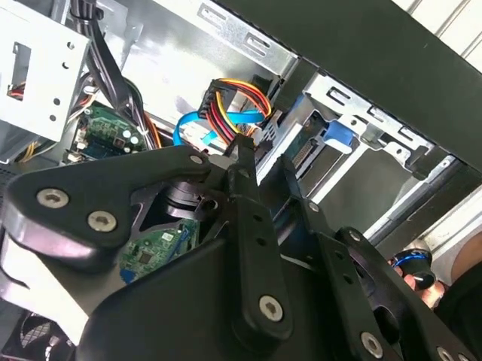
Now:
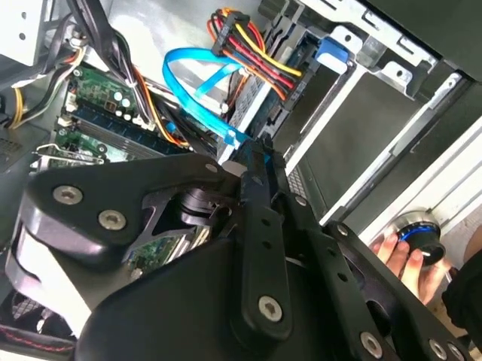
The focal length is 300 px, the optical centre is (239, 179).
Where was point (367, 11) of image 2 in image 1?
[372, 107]
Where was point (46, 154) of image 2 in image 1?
hidden
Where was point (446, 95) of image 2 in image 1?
[441, 173]
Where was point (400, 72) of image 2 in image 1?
[399, 150]
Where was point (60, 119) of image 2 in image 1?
[70, 155]
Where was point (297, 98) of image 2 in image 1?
[305, 168]
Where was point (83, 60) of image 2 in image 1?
[95, 99]
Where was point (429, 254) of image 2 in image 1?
[421, 279]
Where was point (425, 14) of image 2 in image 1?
[423, 113]
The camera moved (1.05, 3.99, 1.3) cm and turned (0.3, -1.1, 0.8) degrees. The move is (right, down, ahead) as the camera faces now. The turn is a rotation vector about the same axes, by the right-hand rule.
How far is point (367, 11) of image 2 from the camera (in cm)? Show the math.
Same point in image 1: (372, 107)
Lens distortion: small
With the camera's turn undone = (372, 107) rotated by (-0.3, 1.1, -0.8) degrees = (378, 106)
Shift in y = 106 - 11 = 95 px
Pixels from centre = 106 - 179 = -73 px
Depth = (focal length * move down - pixels from centre * move ahead) / shift = (300 * 3.99 - (-73) * 1.3) / 95 = (1197 - (-94.9)) / 95 = 1291.9 / 95 = 13.6 cm
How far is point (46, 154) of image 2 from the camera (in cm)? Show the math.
Same point in image 1: hidden, so can't triangulate
Depth ~ 31.2 cm
